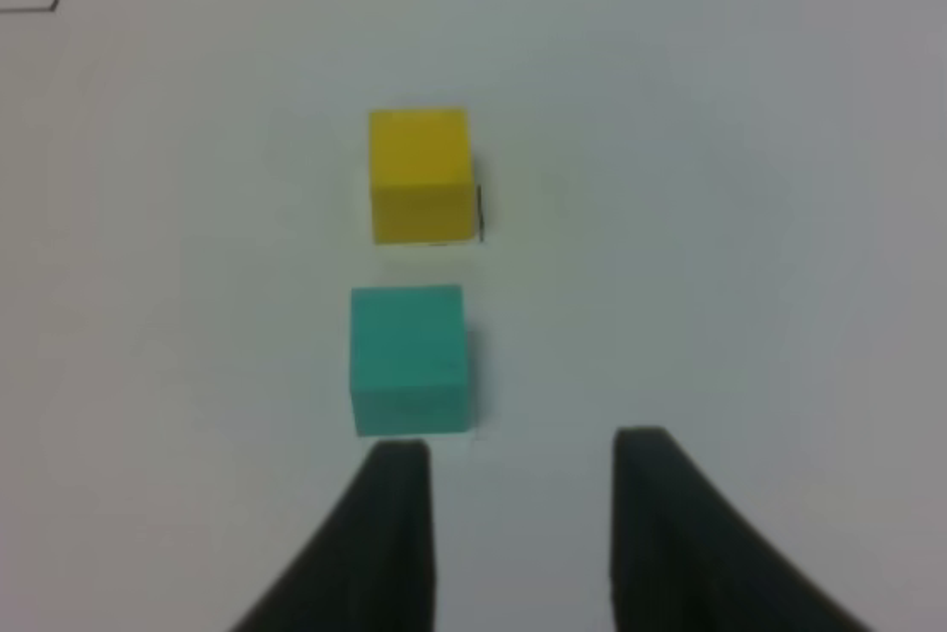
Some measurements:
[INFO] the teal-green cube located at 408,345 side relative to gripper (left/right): Left
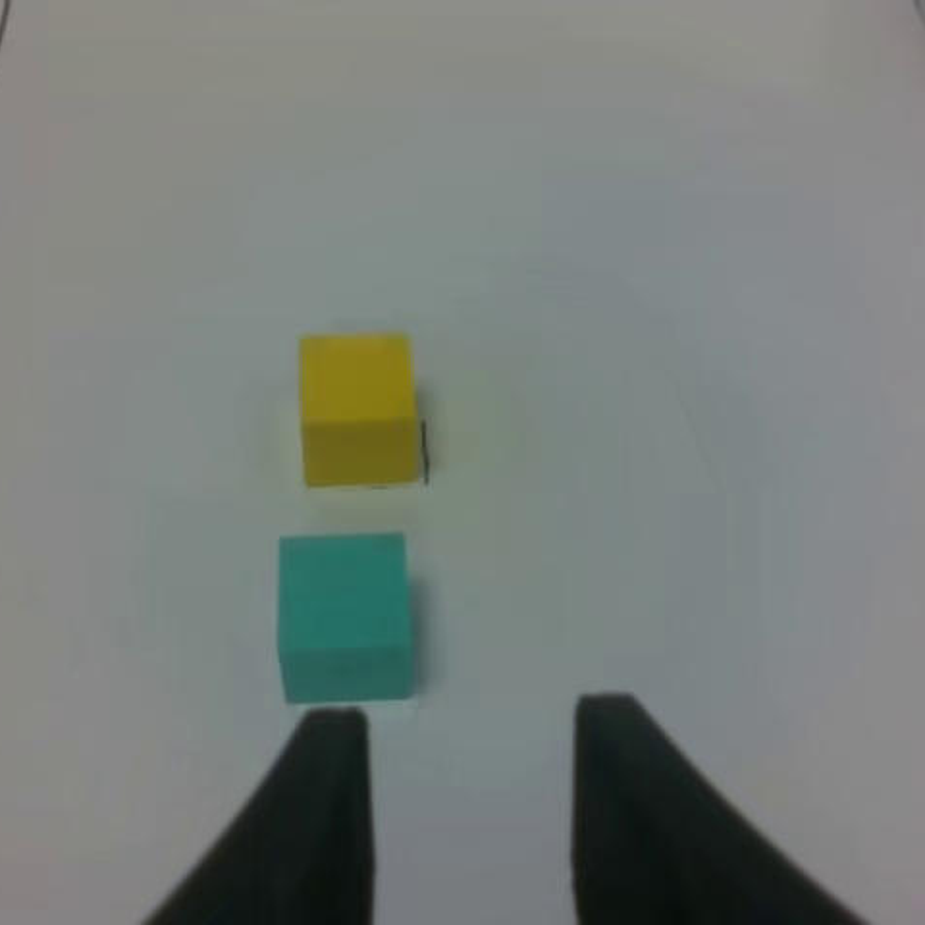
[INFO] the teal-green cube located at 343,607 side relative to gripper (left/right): Left
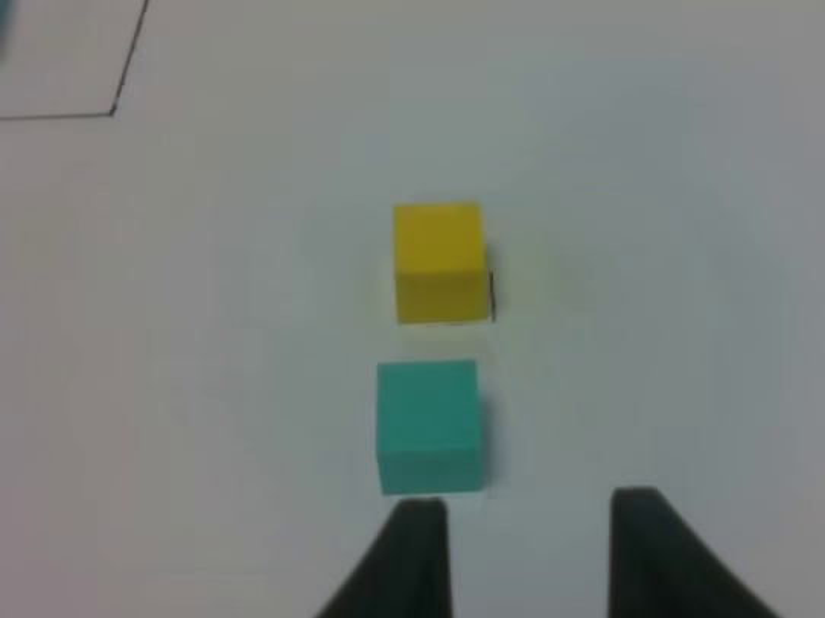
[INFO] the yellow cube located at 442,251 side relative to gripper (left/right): Left
